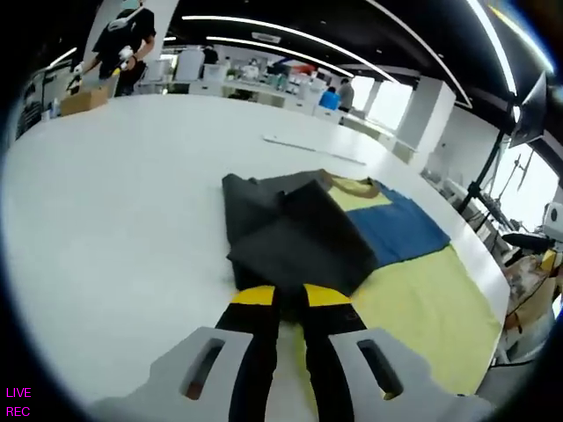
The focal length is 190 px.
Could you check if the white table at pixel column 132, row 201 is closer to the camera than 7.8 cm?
no
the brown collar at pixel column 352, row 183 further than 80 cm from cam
no
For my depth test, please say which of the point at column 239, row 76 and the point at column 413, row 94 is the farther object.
point at column 239, row 76
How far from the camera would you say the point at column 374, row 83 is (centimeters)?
475
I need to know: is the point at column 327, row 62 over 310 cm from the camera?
yes
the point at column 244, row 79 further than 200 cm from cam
yes
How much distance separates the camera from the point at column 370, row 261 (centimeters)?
16
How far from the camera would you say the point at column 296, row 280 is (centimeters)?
12
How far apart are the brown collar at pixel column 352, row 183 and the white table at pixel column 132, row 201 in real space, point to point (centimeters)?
33
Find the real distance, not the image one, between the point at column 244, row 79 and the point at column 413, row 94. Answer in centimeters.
475
